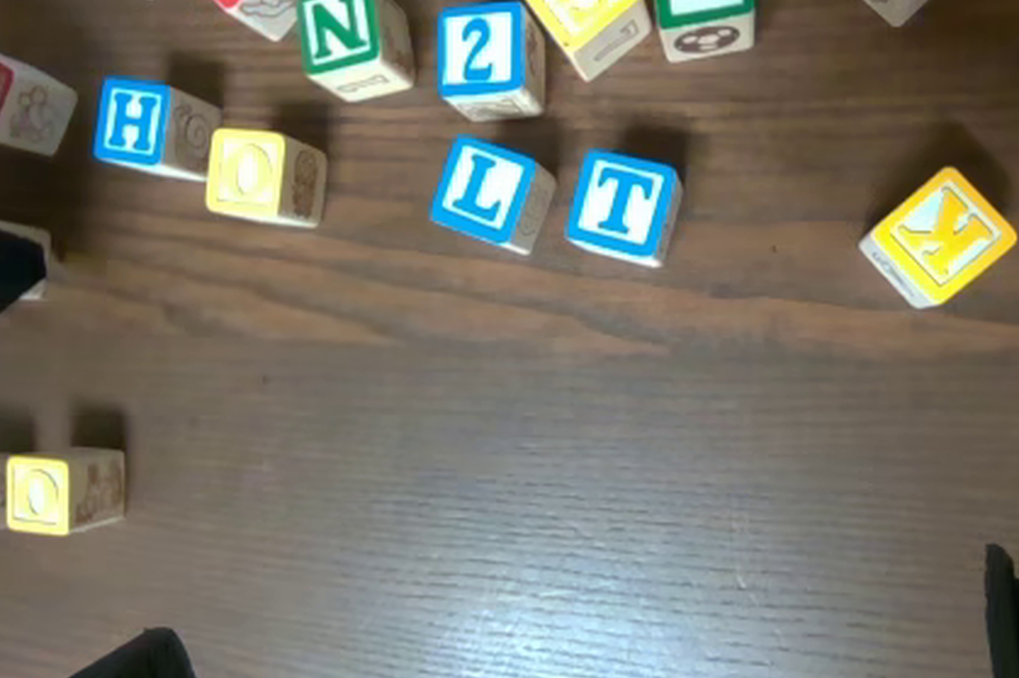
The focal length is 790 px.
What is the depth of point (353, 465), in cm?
30.9
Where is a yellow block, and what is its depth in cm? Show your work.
Position in the image: (944, 236)
Endpoints: (907, 203), (973, 278)
Size in the image = sqrt((973 - 907)^2 + (278 - 203)^2) = 100 px
Real size: about 2.9 cm
Depth = focal length * real size / size in the image = 790 * 2.9 / 100 = 22.9 cm
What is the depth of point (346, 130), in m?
0.303
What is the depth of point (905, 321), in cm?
26.1
